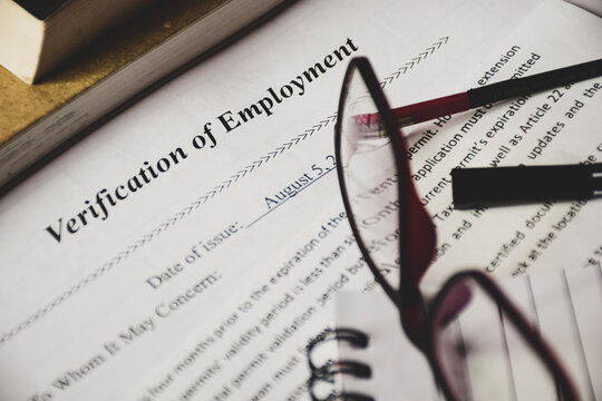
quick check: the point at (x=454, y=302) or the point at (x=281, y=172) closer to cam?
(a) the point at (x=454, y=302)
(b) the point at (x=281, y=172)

(a)

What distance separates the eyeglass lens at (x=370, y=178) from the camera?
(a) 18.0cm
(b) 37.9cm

(a)

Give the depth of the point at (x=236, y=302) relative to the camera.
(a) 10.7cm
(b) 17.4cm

(b)

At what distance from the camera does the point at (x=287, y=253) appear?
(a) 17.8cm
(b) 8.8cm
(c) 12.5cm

(a)

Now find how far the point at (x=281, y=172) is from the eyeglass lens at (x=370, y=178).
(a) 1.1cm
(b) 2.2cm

(b)

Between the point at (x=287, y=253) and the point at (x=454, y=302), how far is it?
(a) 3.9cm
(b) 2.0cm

(a)

